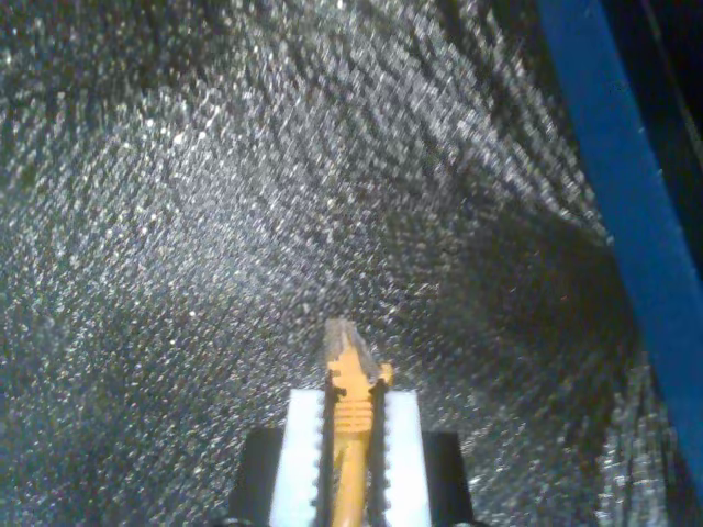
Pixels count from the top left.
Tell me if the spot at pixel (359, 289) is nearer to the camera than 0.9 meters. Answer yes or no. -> Yes.
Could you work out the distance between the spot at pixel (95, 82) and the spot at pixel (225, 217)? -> 0.103 meters.
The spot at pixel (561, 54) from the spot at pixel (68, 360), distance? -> 0.373 meters.
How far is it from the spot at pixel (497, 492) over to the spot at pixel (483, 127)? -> 0.212 meters.
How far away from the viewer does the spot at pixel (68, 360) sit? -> 0.341 meters.
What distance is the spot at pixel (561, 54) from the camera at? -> 0.473 meters.
